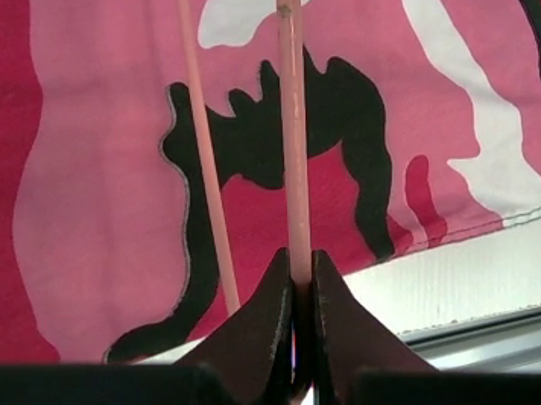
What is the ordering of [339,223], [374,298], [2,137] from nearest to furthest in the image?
[2,137] → [339,223] → [374,298]

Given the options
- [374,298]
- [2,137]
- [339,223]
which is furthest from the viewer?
[374,298]

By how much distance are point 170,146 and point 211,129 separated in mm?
19

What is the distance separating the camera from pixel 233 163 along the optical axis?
0.841 feet

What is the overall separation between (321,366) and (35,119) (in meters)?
0.18

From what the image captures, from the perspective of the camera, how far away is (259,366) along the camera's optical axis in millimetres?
82

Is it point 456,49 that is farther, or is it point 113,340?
point 456,49

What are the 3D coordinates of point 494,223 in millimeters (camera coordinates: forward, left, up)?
(299, -115, -11)

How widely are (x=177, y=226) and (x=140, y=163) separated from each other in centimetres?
2.9

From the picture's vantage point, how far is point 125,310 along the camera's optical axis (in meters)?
0.24

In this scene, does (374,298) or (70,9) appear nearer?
(70,9)

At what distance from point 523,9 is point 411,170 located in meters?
0.11

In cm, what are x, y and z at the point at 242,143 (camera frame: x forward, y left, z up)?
(25.8, 1.2, 2.5)

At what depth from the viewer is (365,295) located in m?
0.31

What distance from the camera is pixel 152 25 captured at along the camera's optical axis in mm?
242

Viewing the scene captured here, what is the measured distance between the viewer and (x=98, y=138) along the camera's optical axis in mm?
238

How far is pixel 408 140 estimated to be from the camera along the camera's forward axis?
28.5cm

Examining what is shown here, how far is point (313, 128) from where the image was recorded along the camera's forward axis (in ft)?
0.88

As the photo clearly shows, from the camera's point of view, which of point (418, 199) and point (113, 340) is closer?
point (113, 340)

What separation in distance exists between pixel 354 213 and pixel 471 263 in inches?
3.88

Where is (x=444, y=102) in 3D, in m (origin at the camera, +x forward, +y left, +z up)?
(0.288, -0.086, 0.049)

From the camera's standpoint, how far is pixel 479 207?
0.30 meters

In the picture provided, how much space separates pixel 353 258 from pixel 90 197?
115 mm
